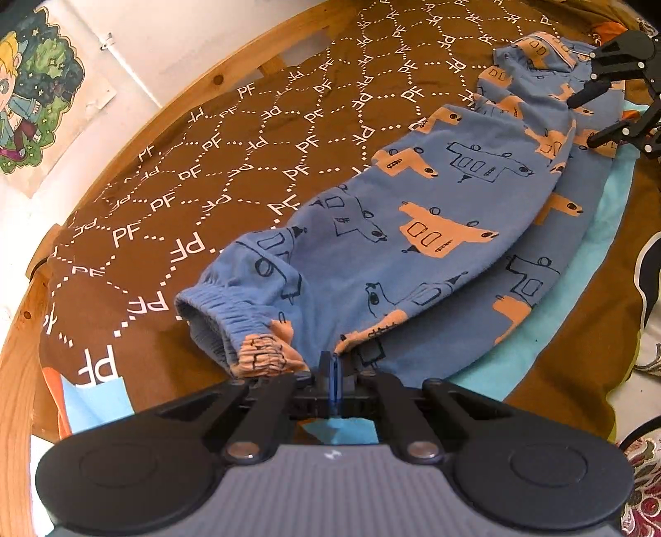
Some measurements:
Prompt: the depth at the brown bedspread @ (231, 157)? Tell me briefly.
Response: That's 366 mm.

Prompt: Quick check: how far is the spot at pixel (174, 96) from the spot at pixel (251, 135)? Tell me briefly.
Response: I'd say 235 mm.

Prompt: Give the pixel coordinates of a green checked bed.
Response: I can't see the green checked bed here.

